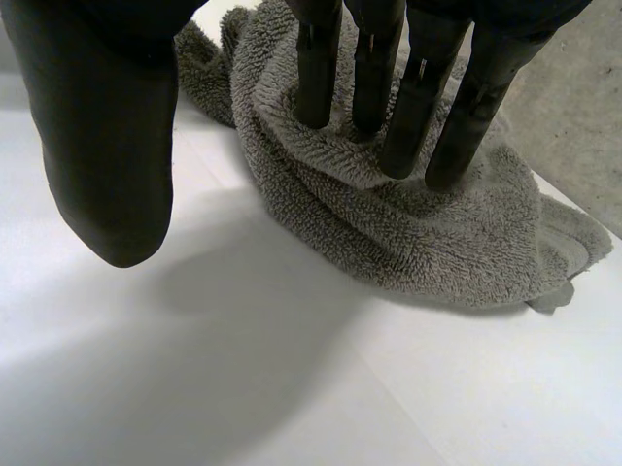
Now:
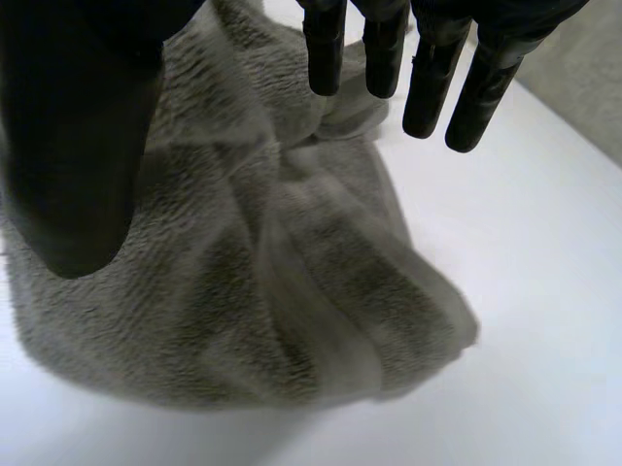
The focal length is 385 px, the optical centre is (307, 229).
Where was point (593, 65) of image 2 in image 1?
[565, 113]
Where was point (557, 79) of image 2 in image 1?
[526, 127]
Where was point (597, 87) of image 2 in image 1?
[572, 138]
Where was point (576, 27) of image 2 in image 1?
[544, 72]
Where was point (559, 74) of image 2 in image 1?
[528, 122]
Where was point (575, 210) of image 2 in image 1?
[584, 287]
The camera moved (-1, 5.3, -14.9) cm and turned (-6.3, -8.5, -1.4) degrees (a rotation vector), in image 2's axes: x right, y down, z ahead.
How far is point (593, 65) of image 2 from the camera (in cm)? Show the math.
In image 1: (565, 113)
Lens distortion: small
Corrected for the turn = (565, 113) rotated by (6.3, 8.5, 1.4) degrees = (676, 55)
Shift in x = 676 − 593 = 83 px
Pixels from centre = 676 − 307 = 369 px
Depth = (focal length × move right − pixels from centre × move ahead) ÷ shift = (385 × (-1) − 369 × (-14.9)) ÷ 83 = (-385 − (-5498.1)) ÷ 83 = 5113.1 ÷ 83 = 61.6 cm
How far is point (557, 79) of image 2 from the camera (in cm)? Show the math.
In image 1: (526, 127)
Lens distortion: small
Corrected for the turn = (526, 127) rotated by (6.3, 8.5, 1.4) degrees = (623, 73)
Shift in x = 623 − 557 = 66 px
Pixels from centre = 623 − 307 = 316 px
Depth = (focal length × move right − pixels from centre × move ahead) ÷ shift = (385 × (-1) − 316 × (-14.9)) ÷ 66 = (-385 − (-4708.4)) ÷ 66 = 4323.4 ÷ 66 = 65.5 cm
